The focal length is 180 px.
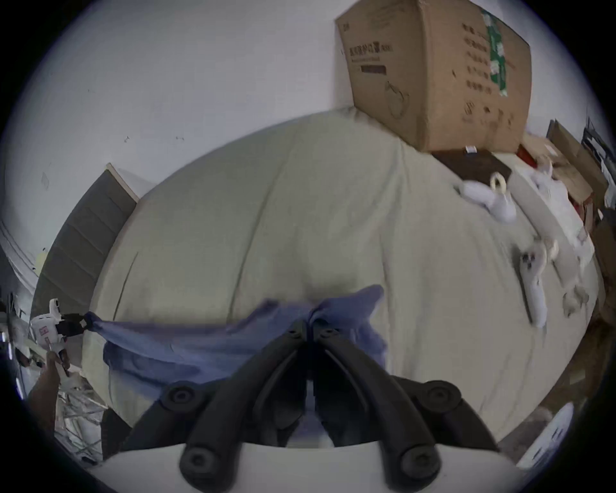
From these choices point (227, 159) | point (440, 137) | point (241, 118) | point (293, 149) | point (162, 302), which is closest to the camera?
point (162, 302)

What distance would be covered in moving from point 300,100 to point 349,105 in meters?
0.251

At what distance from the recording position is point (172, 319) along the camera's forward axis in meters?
0.257

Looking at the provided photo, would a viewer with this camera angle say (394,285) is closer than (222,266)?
Yes

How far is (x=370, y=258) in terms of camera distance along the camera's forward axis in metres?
0.243

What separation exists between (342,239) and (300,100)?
32.63 inches

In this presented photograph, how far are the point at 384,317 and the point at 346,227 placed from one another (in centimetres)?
14.9

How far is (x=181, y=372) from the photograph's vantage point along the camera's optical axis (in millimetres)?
173

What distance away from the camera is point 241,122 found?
0.746 m

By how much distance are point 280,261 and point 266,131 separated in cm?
73.3

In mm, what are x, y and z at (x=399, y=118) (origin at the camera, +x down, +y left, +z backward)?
(-383, -273, -411)

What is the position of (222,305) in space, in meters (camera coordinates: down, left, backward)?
(0.090, 0.131, -0.252)

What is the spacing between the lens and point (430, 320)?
174 mm

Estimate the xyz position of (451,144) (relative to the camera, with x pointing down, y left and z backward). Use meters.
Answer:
(-0.281, -0.397, -0.346)

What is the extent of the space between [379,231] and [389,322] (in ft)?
0.443

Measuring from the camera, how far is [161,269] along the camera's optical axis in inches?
13.56

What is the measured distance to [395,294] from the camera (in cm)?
20.6

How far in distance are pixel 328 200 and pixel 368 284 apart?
0.575 ft

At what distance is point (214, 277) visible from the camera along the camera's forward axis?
288mm

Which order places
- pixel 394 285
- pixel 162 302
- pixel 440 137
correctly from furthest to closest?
1. pixel 440 137
2. pixel 162 302
3. pixel 394 285

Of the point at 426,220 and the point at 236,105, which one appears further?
the point at 236,105

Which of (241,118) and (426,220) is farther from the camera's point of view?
(241,118)

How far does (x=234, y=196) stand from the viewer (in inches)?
16.64
